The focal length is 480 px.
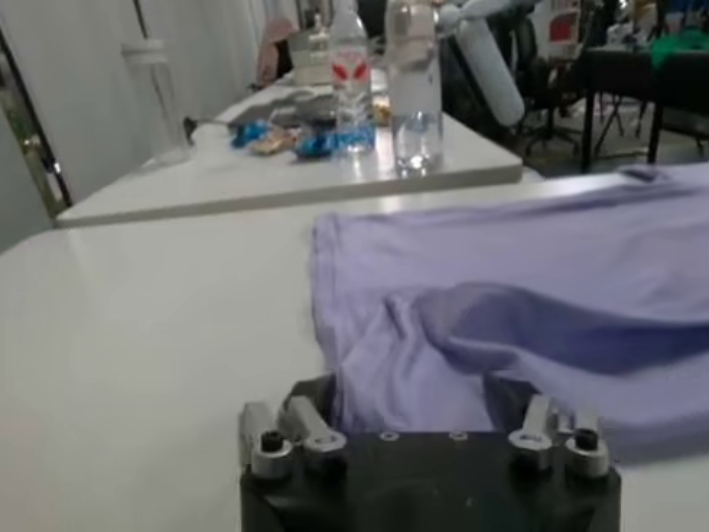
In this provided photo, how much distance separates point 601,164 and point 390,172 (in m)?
3.105

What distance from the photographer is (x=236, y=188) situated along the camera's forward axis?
63.9 centimetres

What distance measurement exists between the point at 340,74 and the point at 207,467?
631 millimetres

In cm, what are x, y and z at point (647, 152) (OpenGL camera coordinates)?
(207.4, 80.1, -323.2)

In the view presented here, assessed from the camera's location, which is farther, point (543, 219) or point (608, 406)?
point (543, 219)

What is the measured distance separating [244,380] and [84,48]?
233.9 centimetres

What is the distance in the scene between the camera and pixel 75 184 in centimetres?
194.7

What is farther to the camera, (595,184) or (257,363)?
(595,184)

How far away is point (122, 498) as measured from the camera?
8.03 inches

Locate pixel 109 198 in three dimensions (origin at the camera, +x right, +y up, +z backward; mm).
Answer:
(-331, 91, -666)

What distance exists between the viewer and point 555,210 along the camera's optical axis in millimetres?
428

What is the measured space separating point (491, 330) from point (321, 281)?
0.129 meters

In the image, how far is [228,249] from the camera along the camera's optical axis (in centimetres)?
44.3

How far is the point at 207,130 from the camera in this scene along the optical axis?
1.150 metres

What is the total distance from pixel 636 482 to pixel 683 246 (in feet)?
0.788

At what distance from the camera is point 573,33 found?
15.203 ft

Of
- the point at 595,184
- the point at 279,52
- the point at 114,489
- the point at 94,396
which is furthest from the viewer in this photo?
the point at 279,52

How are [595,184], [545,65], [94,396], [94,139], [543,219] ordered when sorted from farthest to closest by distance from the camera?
[545,65]
[94,139]
[595,184]
[543,219]
[94,396]

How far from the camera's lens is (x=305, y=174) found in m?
0.661

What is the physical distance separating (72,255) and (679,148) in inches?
154.82

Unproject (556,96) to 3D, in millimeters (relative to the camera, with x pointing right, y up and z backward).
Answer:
(1485, 1242, -3407)

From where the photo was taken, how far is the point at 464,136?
0.774 metres

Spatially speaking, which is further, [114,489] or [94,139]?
[94,139]
